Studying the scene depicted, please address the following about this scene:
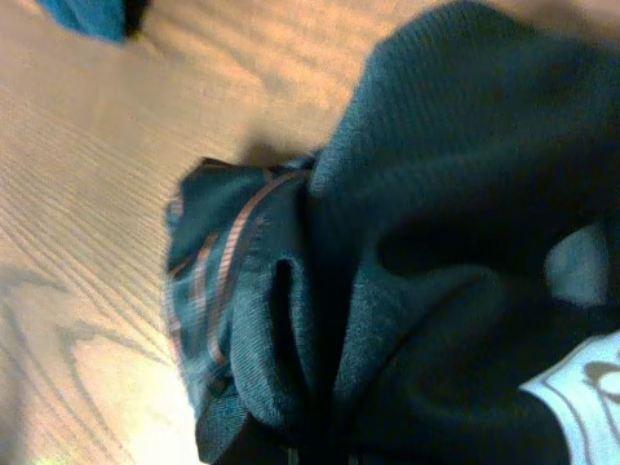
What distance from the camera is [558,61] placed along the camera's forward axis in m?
0.161

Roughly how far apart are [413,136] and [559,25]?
105 millimetres

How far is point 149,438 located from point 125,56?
0.257 m

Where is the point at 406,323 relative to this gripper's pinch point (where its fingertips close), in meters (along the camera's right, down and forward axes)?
(0.020, -0.013, 0.002)

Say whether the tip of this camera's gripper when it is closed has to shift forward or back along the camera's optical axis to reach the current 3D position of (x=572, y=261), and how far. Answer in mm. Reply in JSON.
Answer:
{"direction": "forward", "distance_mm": 73}

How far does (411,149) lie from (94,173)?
9.78 inches

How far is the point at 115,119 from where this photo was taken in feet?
0.961

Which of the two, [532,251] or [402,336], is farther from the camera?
[532,251]

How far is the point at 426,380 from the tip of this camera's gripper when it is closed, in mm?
24

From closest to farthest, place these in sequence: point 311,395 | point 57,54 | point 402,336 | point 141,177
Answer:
point 311,395 < point 402,336 < point 141,177 < point 57,54

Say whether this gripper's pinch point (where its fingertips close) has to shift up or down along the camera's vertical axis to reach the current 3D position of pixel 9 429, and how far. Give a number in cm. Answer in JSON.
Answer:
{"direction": "down", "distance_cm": 12.2}

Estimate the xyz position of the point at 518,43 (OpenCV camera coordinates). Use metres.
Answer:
(0.082, -0.074, 0.161)

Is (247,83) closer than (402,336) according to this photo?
No

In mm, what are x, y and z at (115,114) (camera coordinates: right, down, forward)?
(-135, -82, 293)

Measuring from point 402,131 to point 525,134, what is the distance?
48 mm

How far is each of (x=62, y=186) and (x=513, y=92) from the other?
1.007 feet

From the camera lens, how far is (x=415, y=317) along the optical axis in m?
0.098

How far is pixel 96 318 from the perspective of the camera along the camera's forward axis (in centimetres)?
29.8

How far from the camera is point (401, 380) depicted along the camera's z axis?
0.091 metres

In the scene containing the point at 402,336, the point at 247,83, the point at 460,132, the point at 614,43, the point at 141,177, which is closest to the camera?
the point at 402,336

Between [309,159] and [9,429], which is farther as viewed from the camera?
[9,429]

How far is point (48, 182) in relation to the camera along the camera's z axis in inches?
12.66

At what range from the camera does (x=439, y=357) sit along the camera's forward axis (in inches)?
3.83

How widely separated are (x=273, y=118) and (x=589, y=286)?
0.177 meters

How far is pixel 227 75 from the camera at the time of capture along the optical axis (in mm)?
254

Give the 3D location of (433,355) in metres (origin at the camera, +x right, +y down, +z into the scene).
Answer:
(0.029, 0.029, 0.097)

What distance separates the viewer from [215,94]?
258 mm
